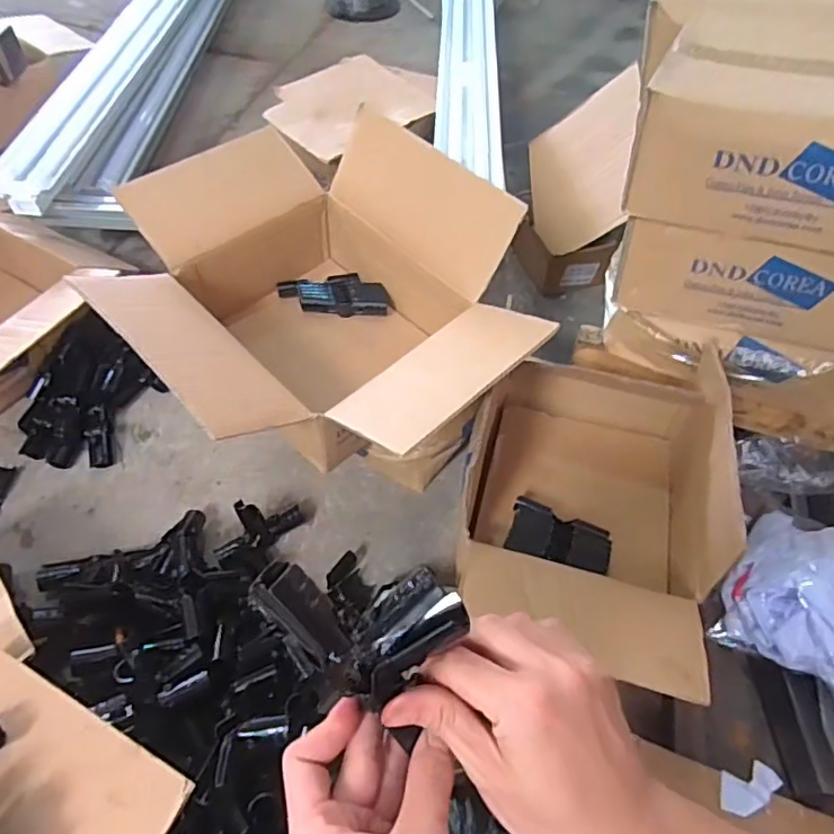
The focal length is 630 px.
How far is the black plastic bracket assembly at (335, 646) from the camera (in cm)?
32.6
